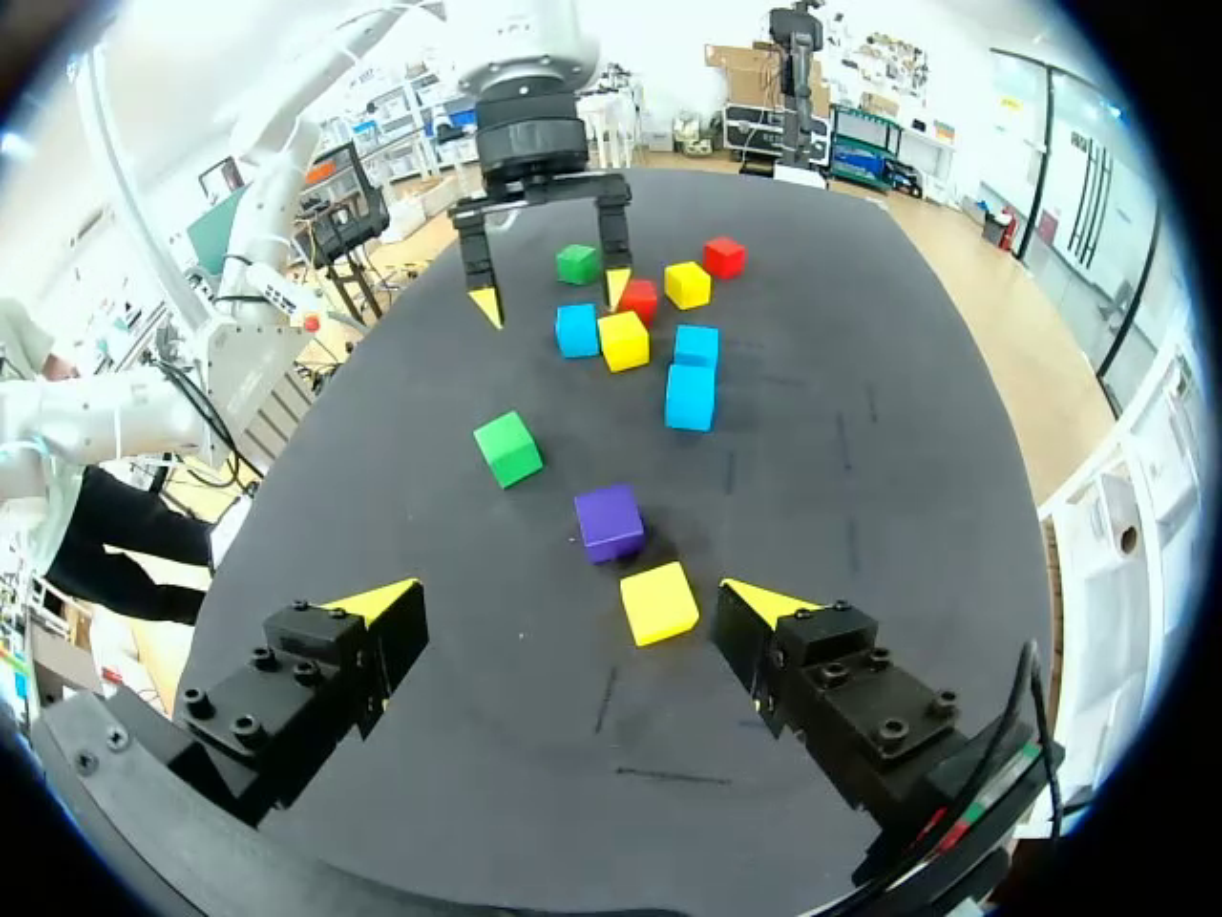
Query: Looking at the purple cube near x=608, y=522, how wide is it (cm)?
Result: Approx. 3.0 centimetres.
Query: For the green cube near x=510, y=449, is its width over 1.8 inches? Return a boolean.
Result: False
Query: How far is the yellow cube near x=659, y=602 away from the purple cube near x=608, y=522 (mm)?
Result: Approx. 48 millimetres.
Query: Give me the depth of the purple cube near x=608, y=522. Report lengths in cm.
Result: Approx. 19.9 centimetres.
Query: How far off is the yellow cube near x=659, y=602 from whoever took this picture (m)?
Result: Approx. 0.171 metres.
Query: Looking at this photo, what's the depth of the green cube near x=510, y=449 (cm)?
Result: Approx. 23.4 centimetres.
